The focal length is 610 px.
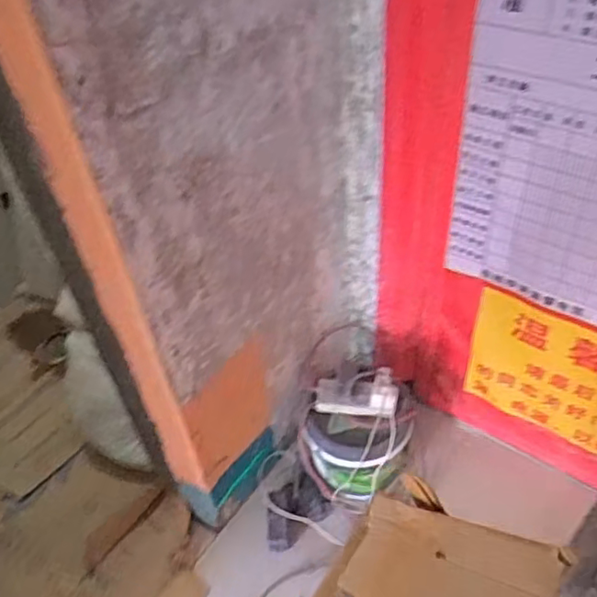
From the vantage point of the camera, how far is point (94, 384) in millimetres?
1350

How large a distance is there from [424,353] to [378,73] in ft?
2.329

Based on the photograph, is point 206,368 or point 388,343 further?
point 388,343

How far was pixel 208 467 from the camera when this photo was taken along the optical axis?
1.237m

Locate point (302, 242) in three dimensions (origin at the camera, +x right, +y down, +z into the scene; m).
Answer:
(0.008, -0.113, 1.233)

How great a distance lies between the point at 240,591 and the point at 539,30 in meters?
1.189

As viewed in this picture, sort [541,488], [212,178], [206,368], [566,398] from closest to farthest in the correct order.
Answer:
1. [212,178]
2. [206,368]
3. [566,398]
4. [541,488]

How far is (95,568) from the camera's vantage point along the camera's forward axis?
1347mm

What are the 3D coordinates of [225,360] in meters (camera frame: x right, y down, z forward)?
(-0.141, 0.120, 1.175)

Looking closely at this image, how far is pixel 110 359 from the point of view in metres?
1.180

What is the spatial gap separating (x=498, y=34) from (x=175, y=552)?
1.229 m

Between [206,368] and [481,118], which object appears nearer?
[481,118]

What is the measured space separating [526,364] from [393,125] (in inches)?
22.20

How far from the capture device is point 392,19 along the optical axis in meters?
0.949

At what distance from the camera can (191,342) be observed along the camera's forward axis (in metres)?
1.054

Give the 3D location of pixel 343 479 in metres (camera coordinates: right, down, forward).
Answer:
(0.100, 0.405, 1.360)

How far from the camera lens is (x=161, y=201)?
86.3 centimetres

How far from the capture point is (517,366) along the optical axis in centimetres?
129.2

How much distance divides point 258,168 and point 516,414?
2.686ft

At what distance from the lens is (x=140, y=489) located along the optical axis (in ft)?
4.779

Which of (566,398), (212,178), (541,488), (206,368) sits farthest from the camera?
(541,488)

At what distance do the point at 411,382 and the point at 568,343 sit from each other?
1.666ft
